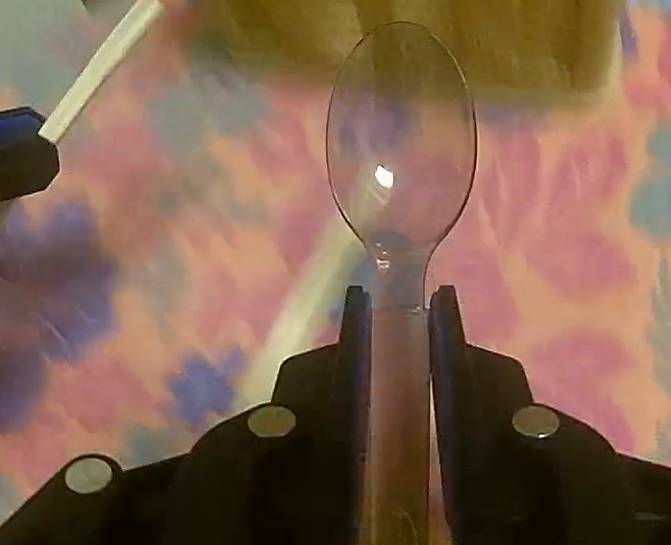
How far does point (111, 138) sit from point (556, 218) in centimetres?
21.7

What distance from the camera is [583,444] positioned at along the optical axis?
0.074 meters

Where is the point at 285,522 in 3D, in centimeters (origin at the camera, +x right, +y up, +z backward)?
(-0.7, -3.3, -7.2)

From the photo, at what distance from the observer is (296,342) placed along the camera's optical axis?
215mm

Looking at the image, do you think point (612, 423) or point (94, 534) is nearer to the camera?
point (94, 534)

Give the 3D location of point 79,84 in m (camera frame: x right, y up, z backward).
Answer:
(-0.077, 0.052, -0.157)

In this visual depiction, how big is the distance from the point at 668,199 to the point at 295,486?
7.52 inches

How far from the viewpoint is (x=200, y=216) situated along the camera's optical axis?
0.250 metres

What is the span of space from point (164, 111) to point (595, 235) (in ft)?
0.687

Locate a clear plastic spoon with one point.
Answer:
(402,138)

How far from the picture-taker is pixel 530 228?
212 mm

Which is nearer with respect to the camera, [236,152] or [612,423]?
[612,423]

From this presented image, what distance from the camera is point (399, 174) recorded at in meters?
0.132

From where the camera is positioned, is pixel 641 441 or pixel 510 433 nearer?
pixel 510 433

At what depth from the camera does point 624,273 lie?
0.644 ft

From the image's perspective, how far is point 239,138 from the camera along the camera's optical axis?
262 millimetres

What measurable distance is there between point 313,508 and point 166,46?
290 millimetres

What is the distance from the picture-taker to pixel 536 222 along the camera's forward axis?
212 mm
